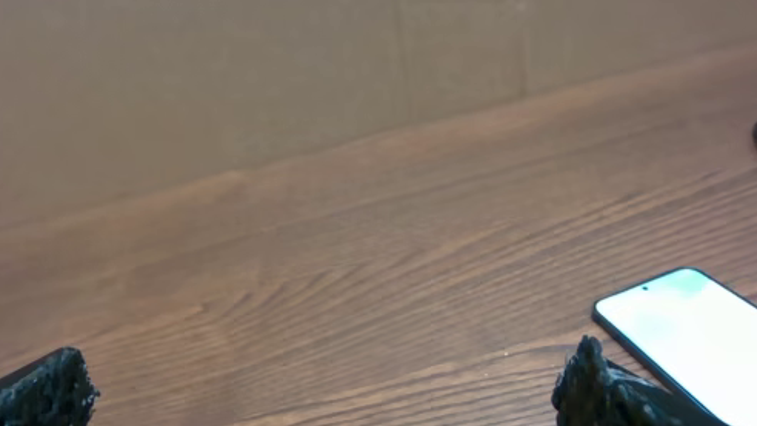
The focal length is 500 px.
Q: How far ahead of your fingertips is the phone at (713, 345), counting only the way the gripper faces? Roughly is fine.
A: Along the tool axis, the phone at (713, 345) sits beyond the tool tip by 13 cm.
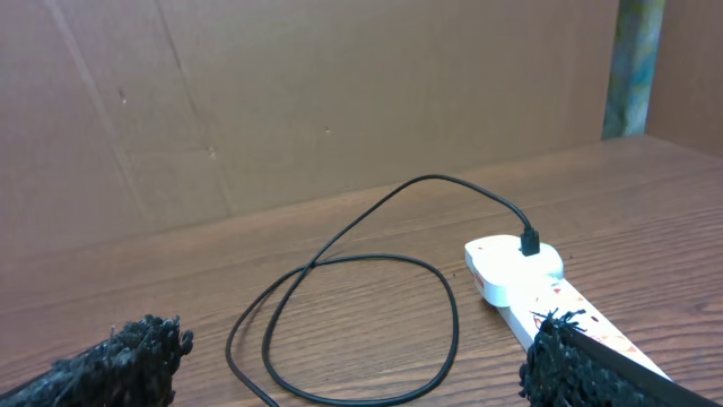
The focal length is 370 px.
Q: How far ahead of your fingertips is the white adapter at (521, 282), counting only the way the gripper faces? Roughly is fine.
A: Along the tool axis, the white adapter at (521, 282) sits beyond the tool tip by 17 cm.
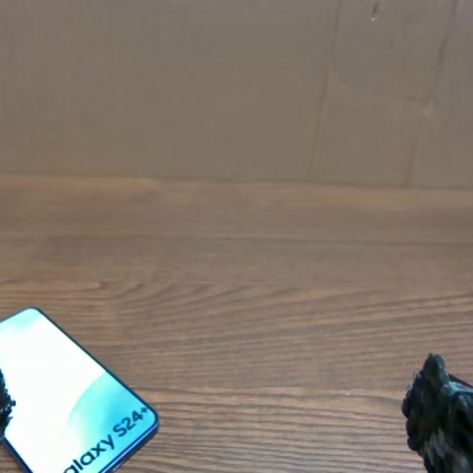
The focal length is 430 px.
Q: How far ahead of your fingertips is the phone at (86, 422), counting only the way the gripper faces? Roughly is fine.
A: Along the tool axis, the phone at (86, 422) sits beyond the tool tip by 11 cm.
